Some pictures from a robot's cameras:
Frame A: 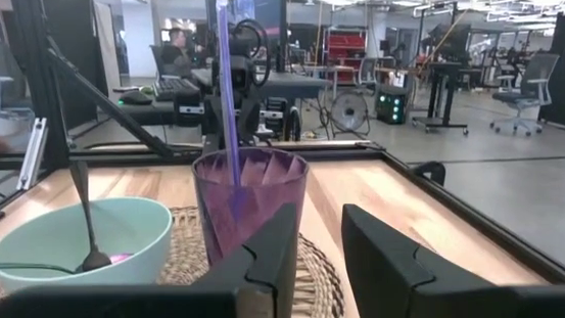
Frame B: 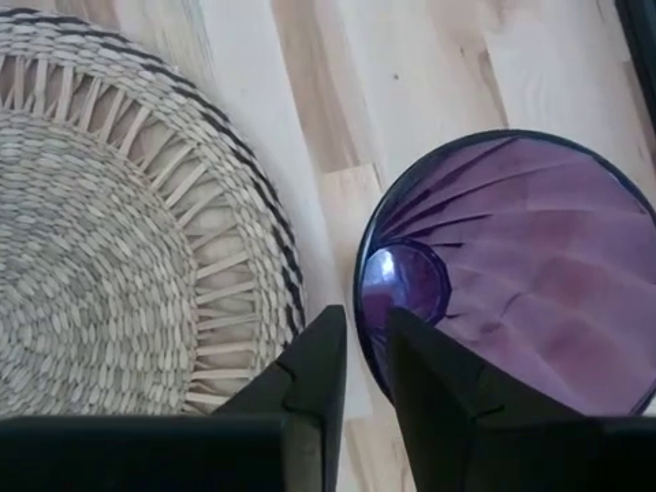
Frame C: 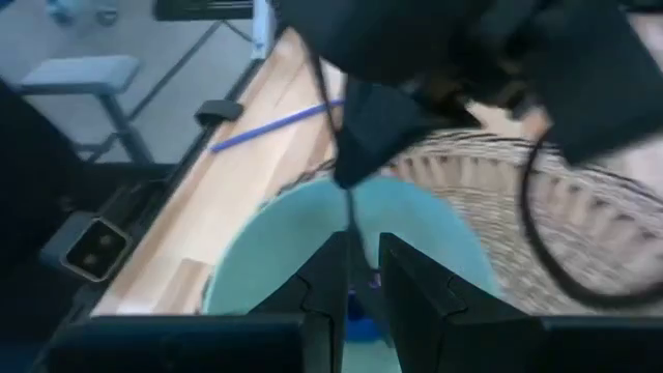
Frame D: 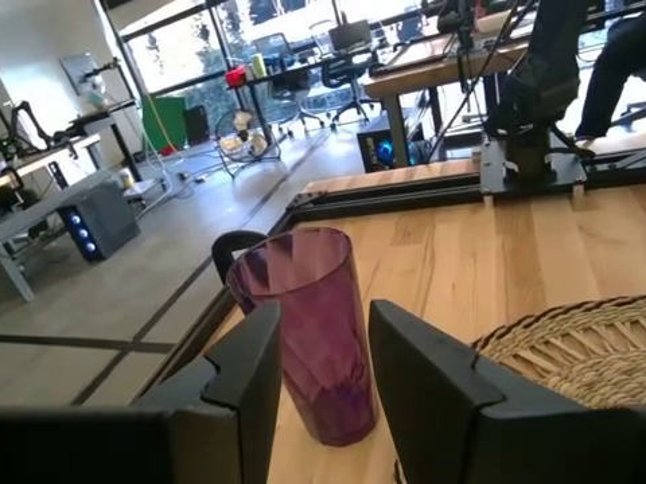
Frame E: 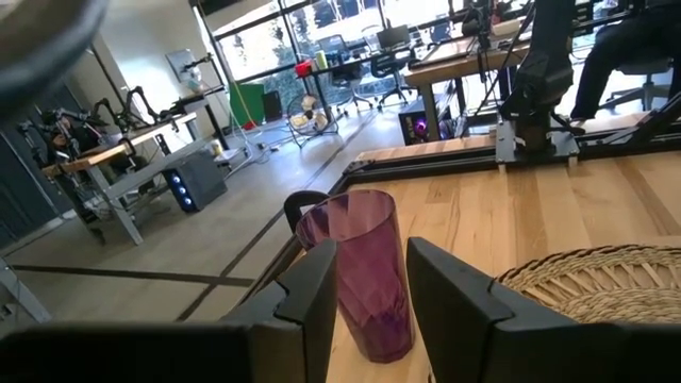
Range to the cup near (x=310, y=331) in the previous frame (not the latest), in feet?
0.9
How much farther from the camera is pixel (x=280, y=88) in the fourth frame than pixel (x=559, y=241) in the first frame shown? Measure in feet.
7.4
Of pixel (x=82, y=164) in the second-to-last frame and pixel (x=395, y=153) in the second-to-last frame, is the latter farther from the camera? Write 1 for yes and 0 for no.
0
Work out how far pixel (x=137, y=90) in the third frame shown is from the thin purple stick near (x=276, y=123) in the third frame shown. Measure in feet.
6.5
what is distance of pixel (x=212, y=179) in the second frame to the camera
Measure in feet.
0.9
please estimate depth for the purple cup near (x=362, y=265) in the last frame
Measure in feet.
0.9
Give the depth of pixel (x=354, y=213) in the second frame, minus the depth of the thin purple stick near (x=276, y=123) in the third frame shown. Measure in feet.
-0.3
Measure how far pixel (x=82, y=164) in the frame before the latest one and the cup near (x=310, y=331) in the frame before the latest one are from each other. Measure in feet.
13.1
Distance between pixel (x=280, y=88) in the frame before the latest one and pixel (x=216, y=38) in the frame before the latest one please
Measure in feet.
3.1
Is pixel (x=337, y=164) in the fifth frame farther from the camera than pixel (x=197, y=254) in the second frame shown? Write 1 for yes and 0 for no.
1
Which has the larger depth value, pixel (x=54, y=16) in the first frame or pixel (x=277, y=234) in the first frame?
pixel (x=54, y=16) in the first frame
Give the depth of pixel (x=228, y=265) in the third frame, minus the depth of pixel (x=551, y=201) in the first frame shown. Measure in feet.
-8.4
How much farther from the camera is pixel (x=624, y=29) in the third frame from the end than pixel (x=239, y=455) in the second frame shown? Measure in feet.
0.2
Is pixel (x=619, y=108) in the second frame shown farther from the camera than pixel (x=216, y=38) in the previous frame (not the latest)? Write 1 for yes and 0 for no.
0
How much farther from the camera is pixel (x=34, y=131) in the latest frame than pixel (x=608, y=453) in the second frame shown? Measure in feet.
11.8
